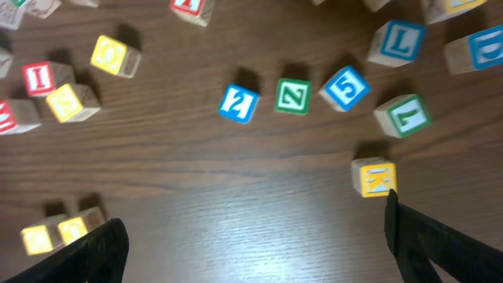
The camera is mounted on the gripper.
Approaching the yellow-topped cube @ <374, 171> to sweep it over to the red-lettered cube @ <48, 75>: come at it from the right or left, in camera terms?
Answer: Right.
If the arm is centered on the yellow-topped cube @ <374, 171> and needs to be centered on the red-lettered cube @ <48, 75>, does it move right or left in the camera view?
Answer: Left.
